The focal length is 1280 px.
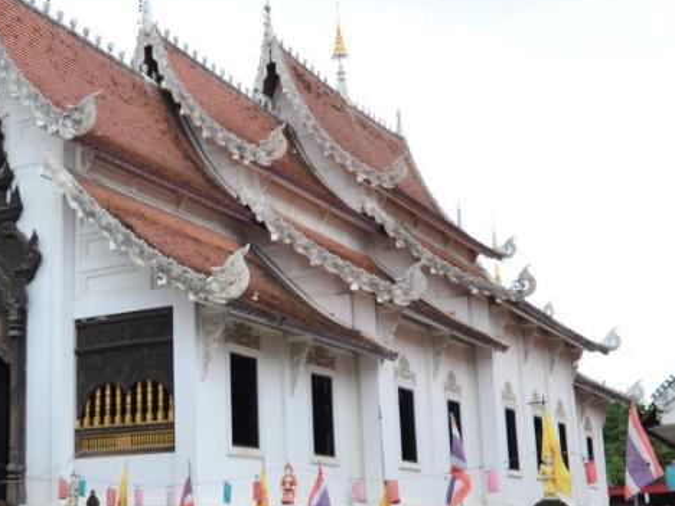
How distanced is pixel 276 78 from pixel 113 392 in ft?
40.4

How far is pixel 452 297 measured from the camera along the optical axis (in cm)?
2977

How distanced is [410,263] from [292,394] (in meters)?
8.10

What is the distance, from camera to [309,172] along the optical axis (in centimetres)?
3013

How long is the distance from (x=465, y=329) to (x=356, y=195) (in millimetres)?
4256

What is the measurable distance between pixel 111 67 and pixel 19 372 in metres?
7.59

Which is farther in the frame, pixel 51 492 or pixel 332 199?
pixel 332 199

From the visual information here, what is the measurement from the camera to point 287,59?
3185 centimetres

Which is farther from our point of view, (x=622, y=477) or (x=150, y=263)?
(x=622, y=477)

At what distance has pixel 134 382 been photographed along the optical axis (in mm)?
20488

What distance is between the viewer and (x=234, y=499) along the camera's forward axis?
19627mm

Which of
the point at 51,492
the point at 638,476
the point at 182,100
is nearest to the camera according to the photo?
the point at 638,476

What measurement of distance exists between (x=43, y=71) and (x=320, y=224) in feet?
25.5

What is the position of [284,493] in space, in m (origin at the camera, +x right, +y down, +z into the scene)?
(-0.77, 3.46, 18.44)

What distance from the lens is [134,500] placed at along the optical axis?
1957 cm

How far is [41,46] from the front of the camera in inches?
945

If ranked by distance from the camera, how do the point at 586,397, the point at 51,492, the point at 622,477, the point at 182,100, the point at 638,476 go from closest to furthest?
1. the point at 638,476
2. the point at 51,492
3. the point at 182,100
4. the point at 586,397
5. the point at 622,477

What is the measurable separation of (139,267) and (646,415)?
9056 millimetres

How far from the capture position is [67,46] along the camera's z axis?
82.3 feet

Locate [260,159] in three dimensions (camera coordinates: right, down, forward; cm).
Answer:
(-151, -181, 2487)

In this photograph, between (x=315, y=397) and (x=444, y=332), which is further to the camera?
(x=444, y=332)

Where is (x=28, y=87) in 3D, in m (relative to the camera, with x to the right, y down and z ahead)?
(-5.33, -2.86, 21.73)

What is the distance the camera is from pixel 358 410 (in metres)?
23.8
